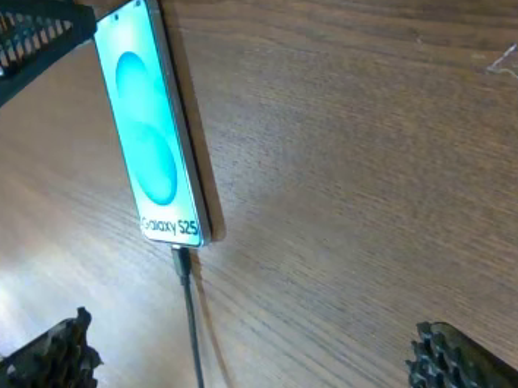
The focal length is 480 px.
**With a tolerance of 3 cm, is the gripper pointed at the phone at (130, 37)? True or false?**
False.

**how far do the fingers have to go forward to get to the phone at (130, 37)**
I'd say 21.1 cm.

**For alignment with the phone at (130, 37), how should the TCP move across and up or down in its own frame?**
Go 7.3 cm to the left and 2.8 cm up.

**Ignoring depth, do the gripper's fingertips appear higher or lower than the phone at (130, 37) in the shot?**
The gripper's fingertips are lower in the shot.

